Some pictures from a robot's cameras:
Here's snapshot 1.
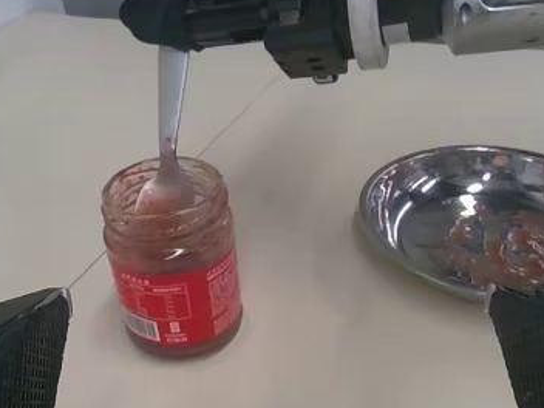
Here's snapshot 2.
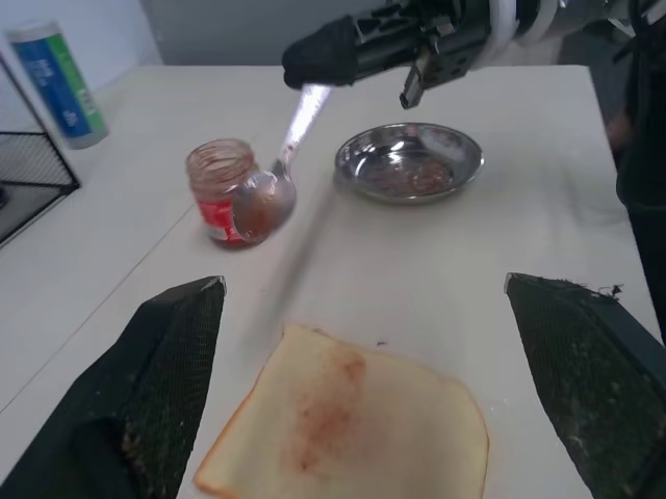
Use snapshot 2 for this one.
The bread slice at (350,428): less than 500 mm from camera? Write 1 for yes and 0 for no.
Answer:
1
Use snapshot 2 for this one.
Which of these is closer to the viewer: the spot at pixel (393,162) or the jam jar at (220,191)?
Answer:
the jam jar at (220,191)
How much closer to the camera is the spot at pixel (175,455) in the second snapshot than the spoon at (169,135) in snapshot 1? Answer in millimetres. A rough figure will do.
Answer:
221 mm
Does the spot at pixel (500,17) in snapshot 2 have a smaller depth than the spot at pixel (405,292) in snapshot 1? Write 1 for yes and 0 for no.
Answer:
1
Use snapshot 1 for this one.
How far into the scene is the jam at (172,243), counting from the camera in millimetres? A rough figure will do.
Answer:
266 mm
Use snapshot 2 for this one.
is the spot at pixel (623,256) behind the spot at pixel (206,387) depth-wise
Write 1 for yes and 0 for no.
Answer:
1
